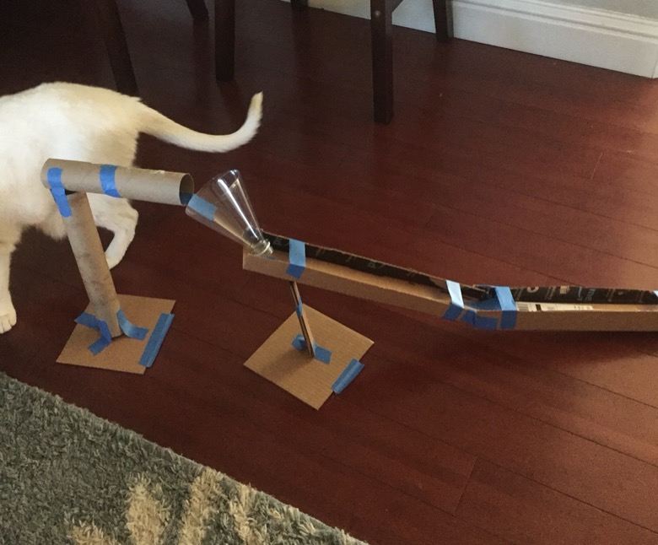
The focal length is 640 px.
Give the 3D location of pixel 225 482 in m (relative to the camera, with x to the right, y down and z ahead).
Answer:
(-0.18, 0.36, 1.09)

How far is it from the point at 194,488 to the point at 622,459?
74cm

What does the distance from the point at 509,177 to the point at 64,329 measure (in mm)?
1129

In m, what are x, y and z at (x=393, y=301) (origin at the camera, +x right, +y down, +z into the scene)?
(0.12, 0.05, 1.17)

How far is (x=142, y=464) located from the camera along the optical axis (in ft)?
3.68

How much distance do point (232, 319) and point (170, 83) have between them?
0.98 metres

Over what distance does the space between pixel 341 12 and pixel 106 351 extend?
151 cm

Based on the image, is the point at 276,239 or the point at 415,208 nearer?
the point at 276,239

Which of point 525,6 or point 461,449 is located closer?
point 461,449

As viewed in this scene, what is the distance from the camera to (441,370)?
126 cm

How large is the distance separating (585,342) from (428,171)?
2.05 feet

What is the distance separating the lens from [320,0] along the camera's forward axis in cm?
226

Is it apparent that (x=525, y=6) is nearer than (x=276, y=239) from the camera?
No

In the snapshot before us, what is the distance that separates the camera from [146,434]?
1.19m

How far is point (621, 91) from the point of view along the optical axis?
6.14 ft

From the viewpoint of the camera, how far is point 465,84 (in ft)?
6.35

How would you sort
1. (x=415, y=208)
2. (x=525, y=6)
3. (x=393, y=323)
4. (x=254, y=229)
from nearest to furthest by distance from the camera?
(x=254, y=229) < (x=393, y=323) < (x=415, y=208) < (x=525, y=6)

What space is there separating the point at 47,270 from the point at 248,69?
0.93 metres

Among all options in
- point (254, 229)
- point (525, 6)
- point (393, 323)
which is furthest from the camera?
point (525, 6)

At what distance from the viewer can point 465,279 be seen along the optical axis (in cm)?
141

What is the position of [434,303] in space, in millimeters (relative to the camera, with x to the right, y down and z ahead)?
(193, 56, 1176)

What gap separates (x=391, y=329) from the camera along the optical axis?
52.4 inches

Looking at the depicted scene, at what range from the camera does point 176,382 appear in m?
1.26
